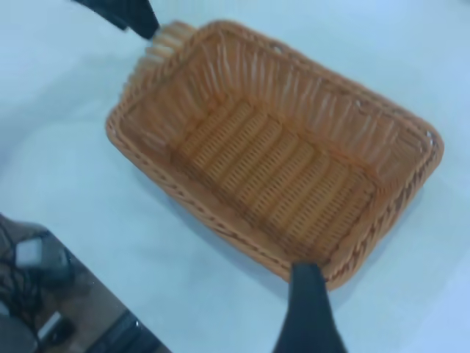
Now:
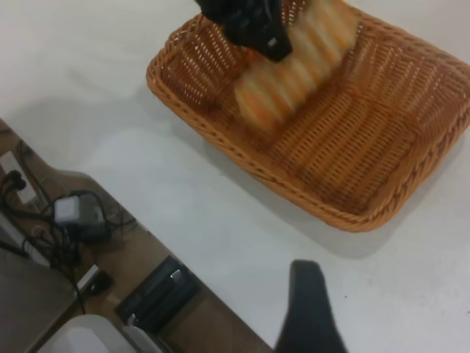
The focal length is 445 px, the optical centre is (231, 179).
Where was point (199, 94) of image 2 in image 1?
[161, 143]
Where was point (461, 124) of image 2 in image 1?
[418, 180]
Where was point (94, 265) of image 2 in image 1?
[56, 312]
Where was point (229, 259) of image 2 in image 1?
[189, 317]
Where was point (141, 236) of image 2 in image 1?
hidden
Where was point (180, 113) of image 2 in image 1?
[139, 165]
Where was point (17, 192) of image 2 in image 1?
out of view
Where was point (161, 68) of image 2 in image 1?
[122, 117]
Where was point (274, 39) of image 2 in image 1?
moved
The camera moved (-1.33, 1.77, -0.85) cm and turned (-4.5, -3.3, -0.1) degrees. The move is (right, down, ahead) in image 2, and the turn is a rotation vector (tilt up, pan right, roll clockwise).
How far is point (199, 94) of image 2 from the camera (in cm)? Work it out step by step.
Match in image 1: (161, 143)
Lens distortion: small
With the camera's turn undone = (161, 143) rotated by (4.5, 3.3, 0.1) degrees = (187, 108)
Disparity in y = 108 - 94 = 14 px
Pixels from centre = 108 - 179 = -71 px
Depth = (focal length * move down - pixels from centre * move ahead) / disparity = (445 * 1.77 - (-71) * (-0.85)) / 14 = (787.65 - 60.35) / 14 = 727.3 / 14 = 51.9 cm
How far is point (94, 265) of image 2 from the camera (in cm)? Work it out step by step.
Match in image 1: (56, 312)
Lens distortion: small
With the camera's turn undone = (56, 312) rotated by (4.5, 3.3, 0.1) degrees = (88, 272)
Disparity in y = 272 - 265 = 7 px, too small to triangulate
Estimated depth ~ 136.8 cm
